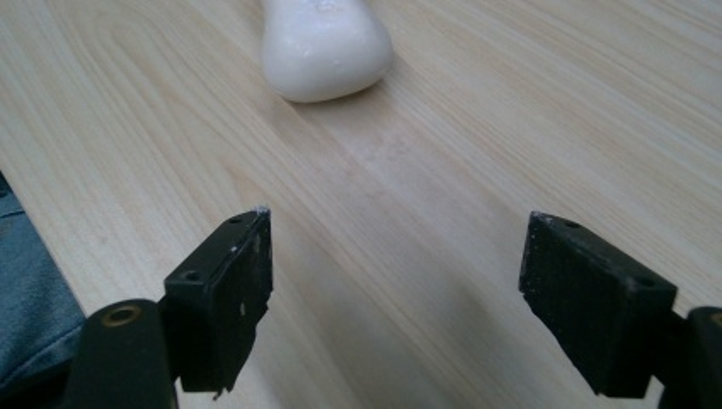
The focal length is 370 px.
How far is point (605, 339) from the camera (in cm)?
6.8
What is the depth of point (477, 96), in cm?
15.8
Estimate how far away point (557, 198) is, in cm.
14.0
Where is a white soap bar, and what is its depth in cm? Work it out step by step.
Position in the image: (327, 41)
Opposite edges: (263, 51), (392, 51)
Apparent size = 392 - 263 = 129 px
Actual size ~ 4.9 cm
Distance from the camera = focal length * actual size / apparent size = 370 * 4.9 / 129 = 14.1 cm
